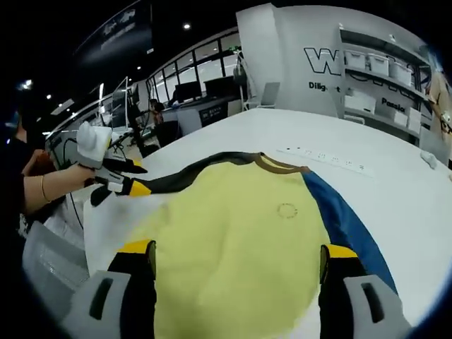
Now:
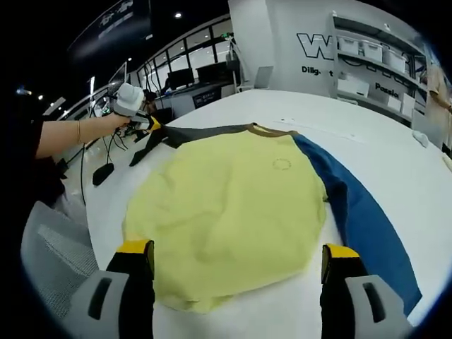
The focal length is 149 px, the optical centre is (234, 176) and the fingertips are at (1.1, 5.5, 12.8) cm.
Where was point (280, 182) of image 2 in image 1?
[283, 235]
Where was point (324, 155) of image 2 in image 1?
[335, 200]
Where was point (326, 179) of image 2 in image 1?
[333, 233]
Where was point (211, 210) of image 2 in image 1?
[210, 258]
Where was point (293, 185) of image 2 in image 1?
[297, 239]
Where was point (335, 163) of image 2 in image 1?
[346, 210]
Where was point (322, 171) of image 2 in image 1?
[330, 223]
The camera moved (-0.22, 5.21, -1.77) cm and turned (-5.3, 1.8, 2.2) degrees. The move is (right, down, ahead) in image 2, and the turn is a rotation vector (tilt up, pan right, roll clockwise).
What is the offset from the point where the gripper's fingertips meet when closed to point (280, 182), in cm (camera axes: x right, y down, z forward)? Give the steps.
In image 1: (283, 235)
Lens distortion: too large to triangulate
Depth by eye ≈ 22.8 cm
Right of the camera ≈ 7.3 cm
Down from the camera ≈ 1.0 cm
Offset = (right, down, depth) - fingertips = (7.3, 1.0, 22.8) - (1.1, 5.5, 12.8) = (6.2, -4.5, 10.0) cm
Between the fingers? no
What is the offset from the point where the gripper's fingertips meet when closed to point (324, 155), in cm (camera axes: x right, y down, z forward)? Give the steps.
In image 1: (335, 200)
Lens distortion: too large to triangulate
Depth by eye ≈ 25.2 cm
Right of the camera ≈ 17.6 cm
Down from the camera ≈ -4.1 cm
Offset = (right, down, depth) - fingertips = (17.6, -4.1, 25.2) - (1.1, 5.5, 12.8) = (16.5, -9.6, 12.4) cm
Between the fingers? no
